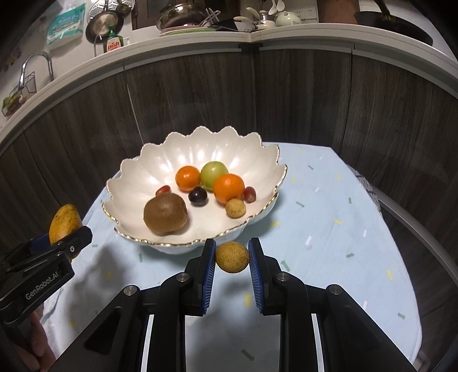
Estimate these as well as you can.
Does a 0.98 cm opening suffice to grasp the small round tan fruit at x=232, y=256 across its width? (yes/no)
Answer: no
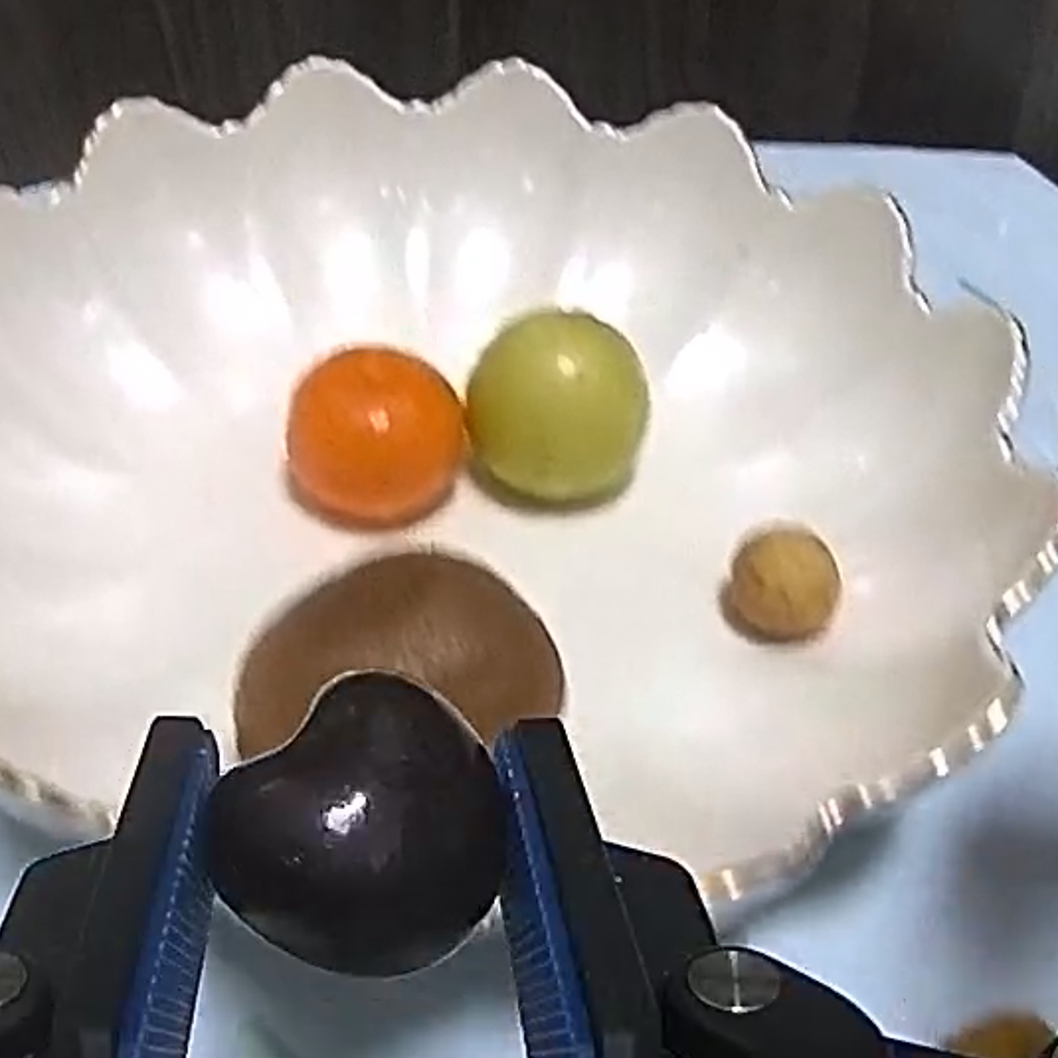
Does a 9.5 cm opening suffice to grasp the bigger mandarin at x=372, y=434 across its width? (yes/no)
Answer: yes
